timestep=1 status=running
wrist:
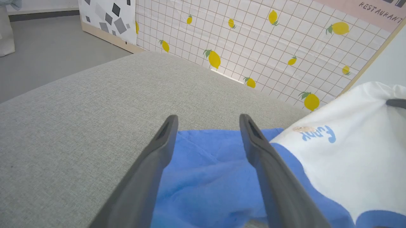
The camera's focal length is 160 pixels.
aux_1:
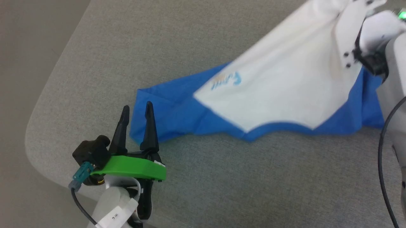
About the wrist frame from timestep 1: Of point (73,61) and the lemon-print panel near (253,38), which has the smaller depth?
lemon-print panel near (253,38)
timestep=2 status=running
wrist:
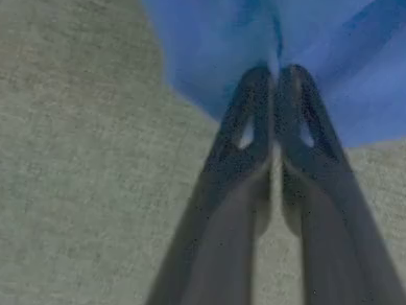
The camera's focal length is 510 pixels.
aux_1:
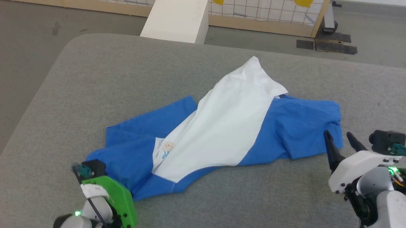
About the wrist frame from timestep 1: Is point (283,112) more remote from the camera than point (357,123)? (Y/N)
Y.
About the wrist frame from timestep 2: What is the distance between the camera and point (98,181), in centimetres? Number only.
14.4
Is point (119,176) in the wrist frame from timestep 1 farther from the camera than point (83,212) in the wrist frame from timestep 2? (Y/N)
Y.
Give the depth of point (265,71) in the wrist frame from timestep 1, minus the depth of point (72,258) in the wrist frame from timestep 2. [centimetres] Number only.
70.2
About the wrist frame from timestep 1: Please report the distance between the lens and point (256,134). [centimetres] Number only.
9.2
